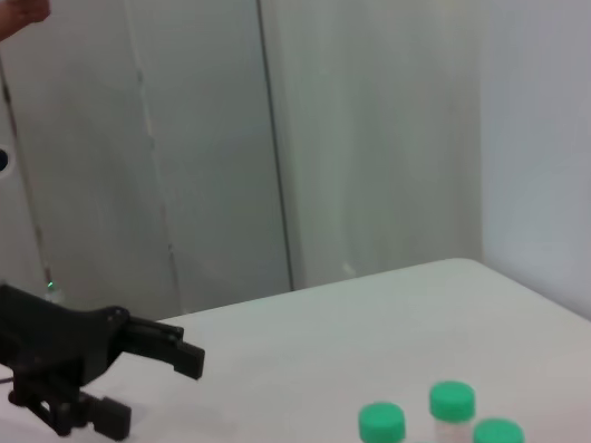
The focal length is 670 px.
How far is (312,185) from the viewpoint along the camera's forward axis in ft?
5.100

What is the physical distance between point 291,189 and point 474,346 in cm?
110.8

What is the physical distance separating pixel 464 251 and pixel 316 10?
23.16 inches

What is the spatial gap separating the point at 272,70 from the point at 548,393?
121.4 cm

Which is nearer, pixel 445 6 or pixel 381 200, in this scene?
pixel 445 6

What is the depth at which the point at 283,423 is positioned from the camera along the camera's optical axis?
537mm

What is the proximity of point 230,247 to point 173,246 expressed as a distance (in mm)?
153

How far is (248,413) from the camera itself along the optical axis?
556mm

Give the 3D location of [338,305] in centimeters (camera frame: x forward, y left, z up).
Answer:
(74.7, -4.8, -9.3)

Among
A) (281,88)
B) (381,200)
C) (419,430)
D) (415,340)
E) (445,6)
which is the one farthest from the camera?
(281,88)

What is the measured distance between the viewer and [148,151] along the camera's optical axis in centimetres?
171.7

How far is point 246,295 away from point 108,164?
52.9 centimetres

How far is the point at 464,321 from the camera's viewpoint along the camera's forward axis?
68.1 centimetres

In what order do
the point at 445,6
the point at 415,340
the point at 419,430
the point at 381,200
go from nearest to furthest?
the point at 419,430 < the point at 415,340 < the point at 445,6 < the point at 381,200

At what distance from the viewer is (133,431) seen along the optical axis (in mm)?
546

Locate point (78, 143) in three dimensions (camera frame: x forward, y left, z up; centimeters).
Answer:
(167.1, 53.0, 19.2)

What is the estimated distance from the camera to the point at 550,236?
0.695 metres

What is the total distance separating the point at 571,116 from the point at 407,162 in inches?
20.17

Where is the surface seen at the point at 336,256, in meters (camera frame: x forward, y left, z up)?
(1.518, -0.092, -0.078)

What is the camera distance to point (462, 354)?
619 millimetres

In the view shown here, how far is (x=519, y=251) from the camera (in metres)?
0.750

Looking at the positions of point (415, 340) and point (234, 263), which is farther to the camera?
point (234, 263)

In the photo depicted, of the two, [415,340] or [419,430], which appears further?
[415,340]
